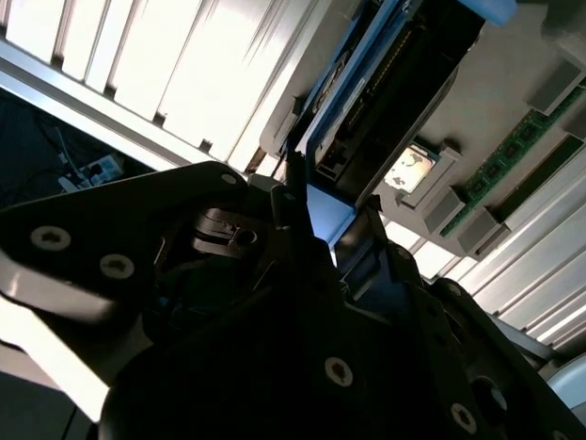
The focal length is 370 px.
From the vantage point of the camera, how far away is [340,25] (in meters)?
0.24

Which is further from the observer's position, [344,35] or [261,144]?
[261,144]

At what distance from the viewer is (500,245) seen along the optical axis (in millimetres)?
322

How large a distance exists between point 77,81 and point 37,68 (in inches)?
1.11

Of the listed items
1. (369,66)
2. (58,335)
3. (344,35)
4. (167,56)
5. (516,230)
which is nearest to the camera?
(58,335)

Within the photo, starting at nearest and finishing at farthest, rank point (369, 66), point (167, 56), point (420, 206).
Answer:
point (369, 66), point (167, 56), point (420, 206)

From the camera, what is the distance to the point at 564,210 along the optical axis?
0.990 feet

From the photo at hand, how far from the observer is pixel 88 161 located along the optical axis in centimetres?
118.1

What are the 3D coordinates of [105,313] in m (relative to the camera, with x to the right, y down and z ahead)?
(-0.032, 0.016, 0.063)

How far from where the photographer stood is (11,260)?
6.0cm

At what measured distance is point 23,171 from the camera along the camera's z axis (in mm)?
1211

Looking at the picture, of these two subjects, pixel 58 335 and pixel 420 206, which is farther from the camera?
pixel 420 206

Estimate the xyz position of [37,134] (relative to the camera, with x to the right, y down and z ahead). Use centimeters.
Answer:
(-79.5, -26.6, 114.6)

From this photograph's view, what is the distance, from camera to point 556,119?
0.759ft

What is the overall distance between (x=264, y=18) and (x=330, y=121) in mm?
150

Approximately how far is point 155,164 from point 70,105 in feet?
0.24

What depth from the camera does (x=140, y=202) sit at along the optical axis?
8.6 cm

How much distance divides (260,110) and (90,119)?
0.431 ft

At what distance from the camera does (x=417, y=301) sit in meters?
0.09

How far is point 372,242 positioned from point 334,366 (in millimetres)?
65

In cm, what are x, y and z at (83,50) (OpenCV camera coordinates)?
(-14.8, -12.0, 26.0)

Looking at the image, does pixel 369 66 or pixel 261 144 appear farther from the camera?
pixel 261 144

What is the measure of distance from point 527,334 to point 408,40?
373mm
